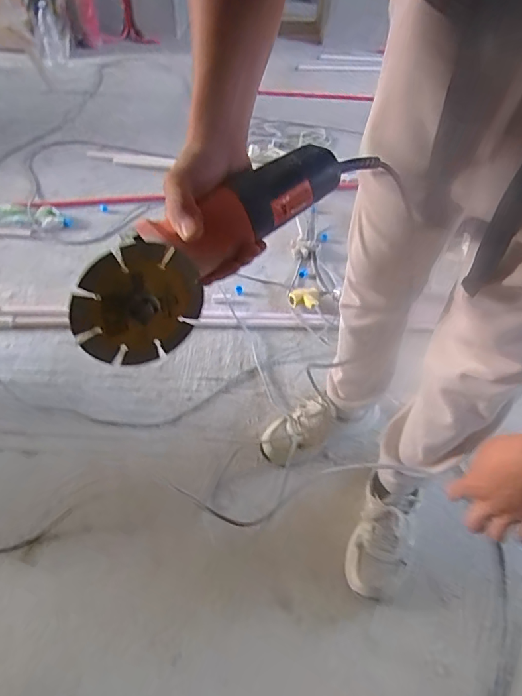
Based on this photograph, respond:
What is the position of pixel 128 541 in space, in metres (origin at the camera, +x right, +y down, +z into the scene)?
(-0.259, 0.378, 0.861)

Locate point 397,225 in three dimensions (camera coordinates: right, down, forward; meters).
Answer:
(0.181, -0.162, 0.586)

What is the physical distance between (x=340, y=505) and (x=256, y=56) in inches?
31.65

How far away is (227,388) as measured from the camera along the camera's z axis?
44.05 inches

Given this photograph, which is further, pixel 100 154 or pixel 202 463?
pixel 100 154

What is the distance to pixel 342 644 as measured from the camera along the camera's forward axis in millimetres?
771

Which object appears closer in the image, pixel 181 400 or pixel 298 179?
pixel 298 179

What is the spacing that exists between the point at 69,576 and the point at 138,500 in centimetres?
17.6

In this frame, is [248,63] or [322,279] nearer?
[248,63]

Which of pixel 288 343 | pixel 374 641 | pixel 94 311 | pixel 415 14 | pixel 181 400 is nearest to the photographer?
pixel 94 311

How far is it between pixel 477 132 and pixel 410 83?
0.10 m

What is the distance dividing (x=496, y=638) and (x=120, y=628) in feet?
2.15

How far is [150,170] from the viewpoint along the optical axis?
1.91 metres

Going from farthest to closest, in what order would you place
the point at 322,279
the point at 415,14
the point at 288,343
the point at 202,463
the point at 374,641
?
the point at 322,279, the point at 288,343, the point at 202,463, the point at 374,641, the point at 415,14

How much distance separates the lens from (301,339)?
1240 mm

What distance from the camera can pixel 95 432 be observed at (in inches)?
40.64

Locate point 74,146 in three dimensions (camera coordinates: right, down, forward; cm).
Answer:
(-86.2, -93.2, 204.1)

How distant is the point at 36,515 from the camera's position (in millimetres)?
884

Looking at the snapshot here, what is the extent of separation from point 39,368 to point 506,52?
3.781 ft

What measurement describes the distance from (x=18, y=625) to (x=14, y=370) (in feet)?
2.01

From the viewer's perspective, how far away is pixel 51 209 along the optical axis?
1609 mm

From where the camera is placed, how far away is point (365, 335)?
808 millimetres

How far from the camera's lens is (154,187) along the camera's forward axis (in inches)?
71.25
